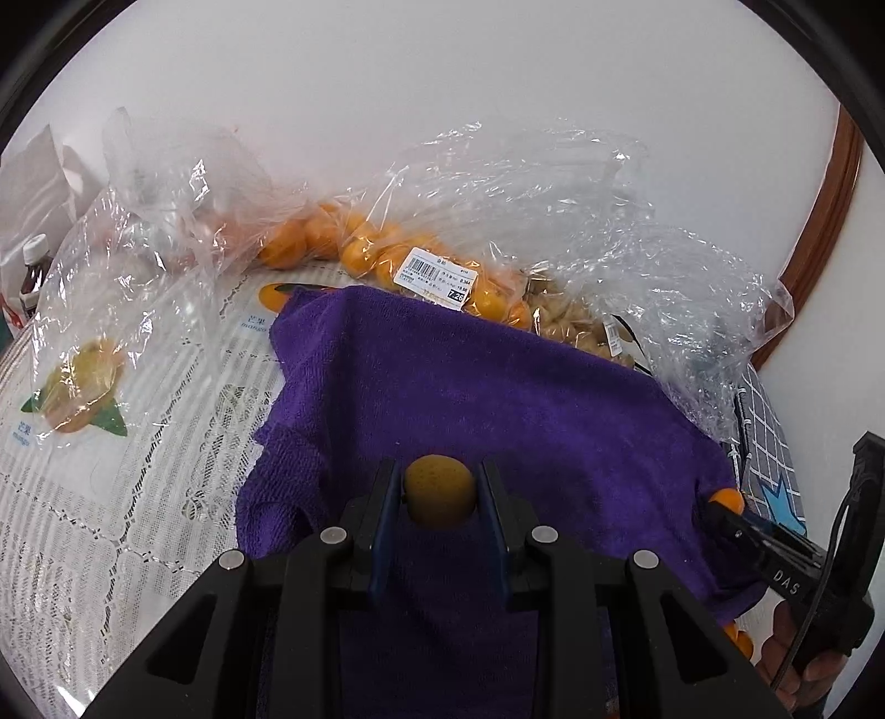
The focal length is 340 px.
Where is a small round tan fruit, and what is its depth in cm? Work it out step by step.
Location: (440, 490)
Edge pixels: (440, 455), (440, 529)
Span in the image = 529 - 455 = 74 px
Physical span ≈ 2.6 cm
Depth = focal length × physical span / span in the image = 340 × 2.6 / 74 = 11.9 cm
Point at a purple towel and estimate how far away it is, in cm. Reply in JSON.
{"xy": [498, 399], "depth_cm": 21.4}
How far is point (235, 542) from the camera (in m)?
0.11
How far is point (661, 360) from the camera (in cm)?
26.3
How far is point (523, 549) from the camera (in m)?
0.07
